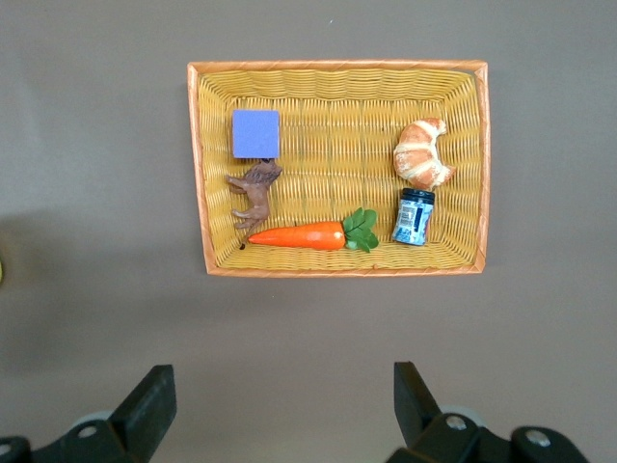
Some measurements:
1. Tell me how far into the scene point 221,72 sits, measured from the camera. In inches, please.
Estimated at 18.9in.
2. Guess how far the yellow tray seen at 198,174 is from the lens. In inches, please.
About 19.2in from the camera.
